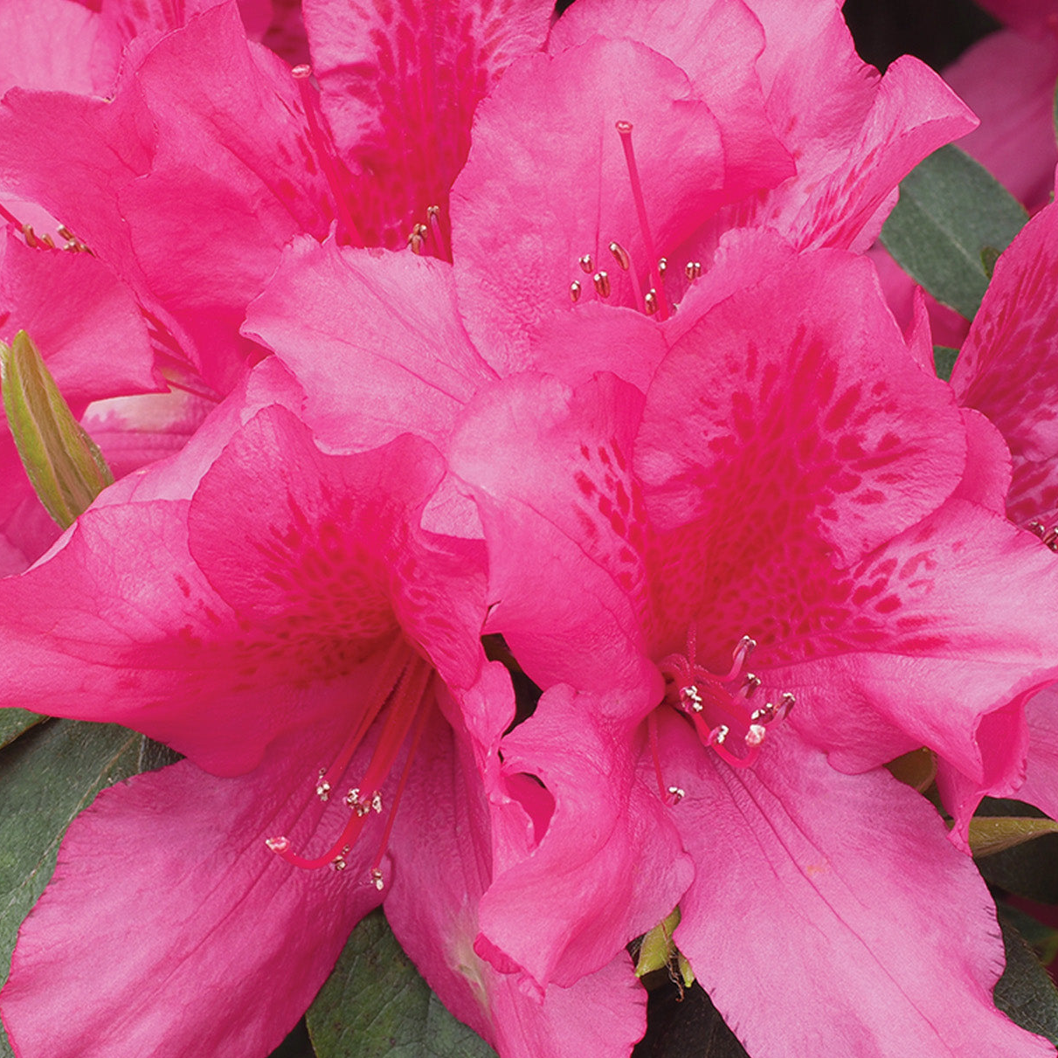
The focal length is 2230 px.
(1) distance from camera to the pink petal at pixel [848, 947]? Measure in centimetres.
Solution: around 18.3 cm
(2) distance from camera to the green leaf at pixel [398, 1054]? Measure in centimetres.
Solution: around 20.5 cm
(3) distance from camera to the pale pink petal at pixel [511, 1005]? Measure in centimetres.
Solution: around 19.2 cm
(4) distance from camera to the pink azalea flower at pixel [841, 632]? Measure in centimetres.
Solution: around 19.3 cm
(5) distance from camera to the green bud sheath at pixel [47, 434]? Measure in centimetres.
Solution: around 19.5 cm
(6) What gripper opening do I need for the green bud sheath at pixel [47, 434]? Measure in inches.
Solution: around 0.2 in
